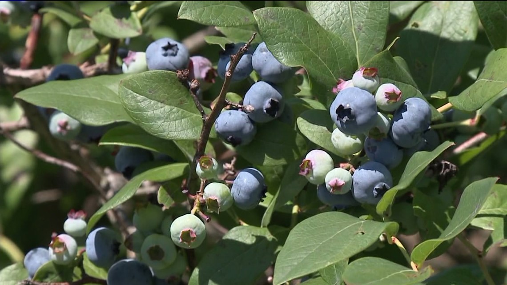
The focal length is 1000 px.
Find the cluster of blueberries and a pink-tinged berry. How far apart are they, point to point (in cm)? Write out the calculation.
Cluster of blueberries: at (368, 134), depth ≈ 30.5 cm
Pink-tinged berry: at (316, 166), depth ≈ 30.3 cm
Offset in the image plane ≈ 1.9 cm
Depth offset = 30.5 − 30.3 = 0.2 cm
Distance = √(offset in the image plane² + depth offset²) = √(1.9² + 0.2²) = 1.9 cm
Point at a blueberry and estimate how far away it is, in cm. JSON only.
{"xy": [410, 122], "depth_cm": 29.7}
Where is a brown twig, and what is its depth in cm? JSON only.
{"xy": [31, 42], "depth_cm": 44.0}
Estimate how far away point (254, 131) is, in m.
0.317
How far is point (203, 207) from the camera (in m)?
0.311
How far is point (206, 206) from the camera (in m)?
0.312
